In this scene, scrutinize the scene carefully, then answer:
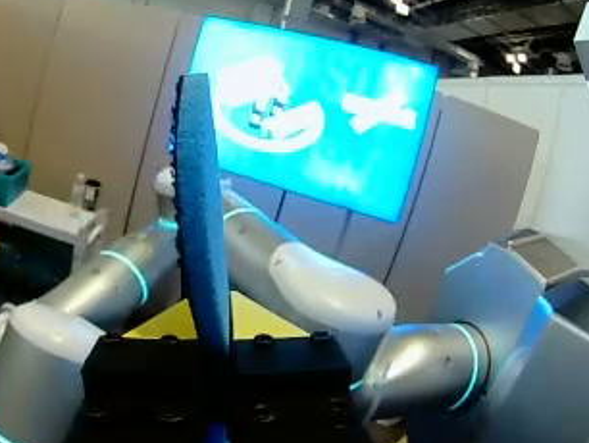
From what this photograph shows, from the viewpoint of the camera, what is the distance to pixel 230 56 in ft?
5.28

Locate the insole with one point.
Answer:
(197, 228)

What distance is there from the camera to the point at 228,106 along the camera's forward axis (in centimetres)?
167.0

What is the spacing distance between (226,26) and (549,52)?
7.28m

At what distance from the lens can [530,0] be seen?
4892 millimetres

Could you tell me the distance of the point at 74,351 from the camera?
0.27 m

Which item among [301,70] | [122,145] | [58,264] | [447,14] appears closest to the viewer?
[301,70]

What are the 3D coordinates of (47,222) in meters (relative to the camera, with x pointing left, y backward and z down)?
(1.139, -1.655, 0.047)

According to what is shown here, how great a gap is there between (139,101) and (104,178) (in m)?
0.49

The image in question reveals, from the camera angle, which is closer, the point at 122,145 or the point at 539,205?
the point at 122,145

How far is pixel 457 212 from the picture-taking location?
2446mm

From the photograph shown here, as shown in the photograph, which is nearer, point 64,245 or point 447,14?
point 64,245

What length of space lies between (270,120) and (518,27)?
659.7 centimetres

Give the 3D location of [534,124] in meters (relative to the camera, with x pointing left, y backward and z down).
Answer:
(-1.882, -2.694, -0.626)

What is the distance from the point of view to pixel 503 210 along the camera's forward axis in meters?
2.48

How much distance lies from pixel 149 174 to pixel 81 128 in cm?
48.8

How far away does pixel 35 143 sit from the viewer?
6.671ft

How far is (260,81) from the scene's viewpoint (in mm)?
1620
